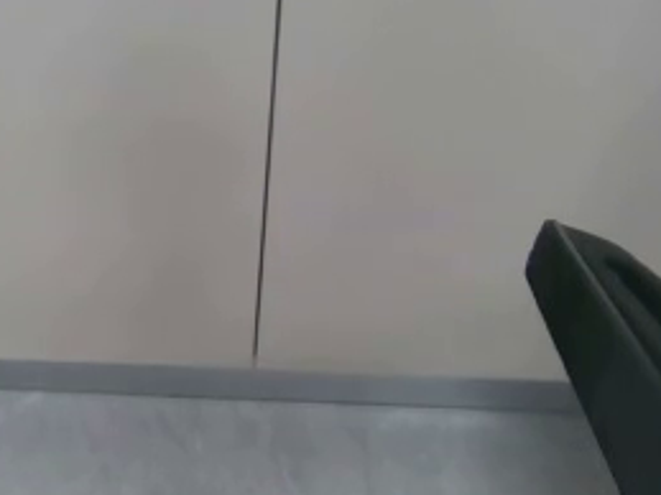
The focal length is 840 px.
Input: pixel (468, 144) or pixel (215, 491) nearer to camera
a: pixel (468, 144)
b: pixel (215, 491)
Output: a
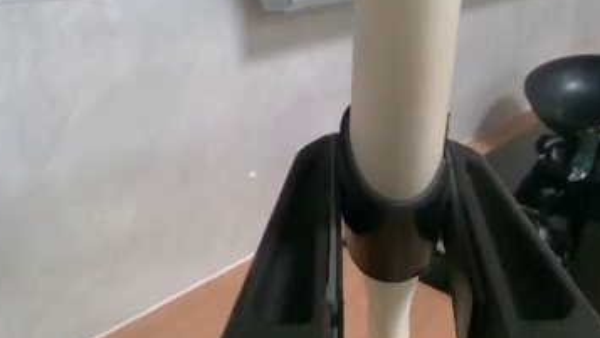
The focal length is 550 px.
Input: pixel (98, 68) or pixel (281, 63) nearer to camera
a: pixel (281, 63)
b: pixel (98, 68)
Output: b
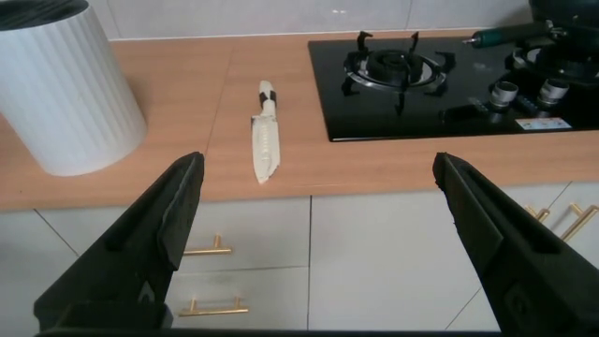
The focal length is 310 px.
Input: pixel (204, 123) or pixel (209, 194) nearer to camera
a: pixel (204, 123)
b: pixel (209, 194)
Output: b
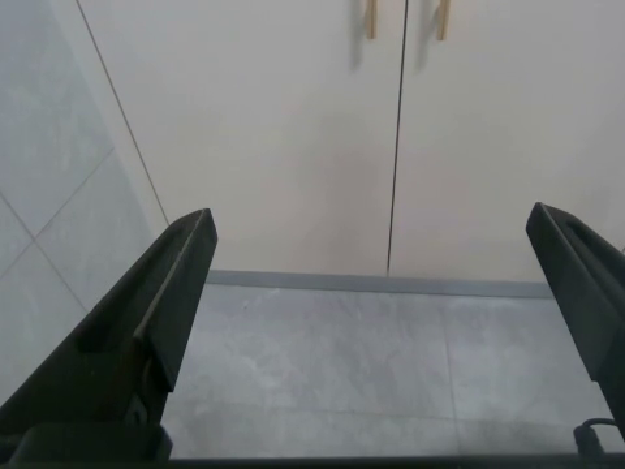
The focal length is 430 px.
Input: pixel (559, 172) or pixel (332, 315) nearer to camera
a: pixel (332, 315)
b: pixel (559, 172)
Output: b
